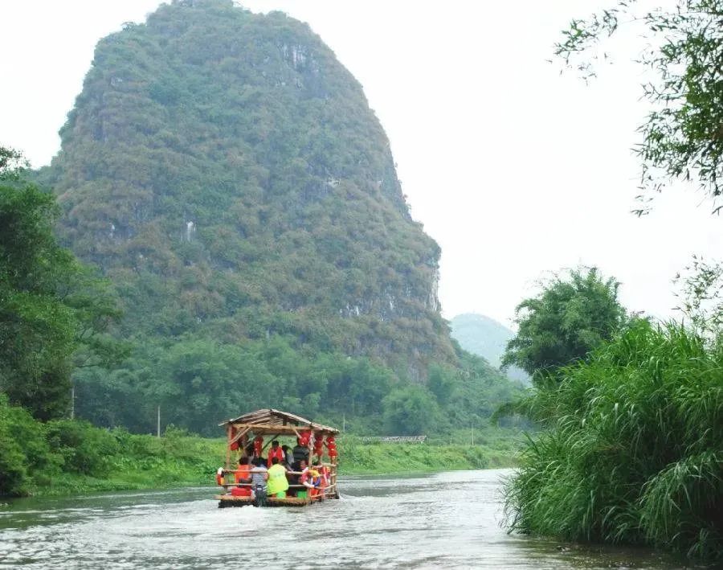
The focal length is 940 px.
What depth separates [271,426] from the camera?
26.9 meters

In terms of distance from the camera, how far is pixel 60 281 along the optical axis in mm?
50500

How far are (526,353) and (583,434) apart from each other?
25.3m

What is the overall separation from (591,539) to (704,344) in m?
3.20

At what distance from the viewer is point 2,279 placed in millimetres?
29969

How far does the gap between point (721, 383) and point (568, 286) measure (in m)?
27.1

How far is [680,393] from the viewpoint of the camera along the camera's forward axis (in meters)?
12.0

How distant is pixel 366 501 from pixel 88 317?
26729 millimetres

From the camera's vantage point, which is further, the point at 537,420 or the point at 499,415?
the point at 499,415

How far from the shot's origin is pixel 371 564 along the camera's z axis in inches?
476

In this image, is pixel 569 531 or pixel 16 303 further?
pixel 16 303

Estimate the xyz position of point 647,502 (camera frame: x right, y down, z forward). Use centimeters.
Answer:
(355, 270, 1166)

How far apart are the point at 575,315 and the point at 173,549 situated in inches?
977

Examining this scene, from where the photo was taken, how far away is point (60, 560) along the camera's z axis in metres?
13.0

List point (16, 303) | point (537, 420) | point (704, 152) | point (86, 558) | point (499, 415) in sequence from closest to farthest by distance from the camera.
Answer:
1. point (704, 152)
2. point (86, 558)
3. point (537, 420)
4. point (16, 303)
5. point (499, 415)

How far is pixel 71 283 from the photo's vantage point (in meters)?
54.4

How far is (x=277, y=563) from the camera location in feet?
40.8

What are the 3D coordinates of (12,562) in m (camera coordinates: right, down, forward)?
(-4.69, 3.73, 12.66)

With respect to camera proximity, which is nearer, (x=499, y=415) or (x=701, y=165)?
(x=701, y=165)

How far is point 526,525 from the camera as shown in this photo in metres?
15.2

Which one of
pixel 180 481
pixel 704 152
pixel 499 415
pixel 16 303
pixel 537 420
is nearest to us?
pixel 704 152

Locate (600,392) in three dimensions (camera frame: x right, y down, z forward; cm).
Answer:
(345, 155, 1359)

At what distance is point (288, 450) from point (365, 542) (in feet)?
41.6
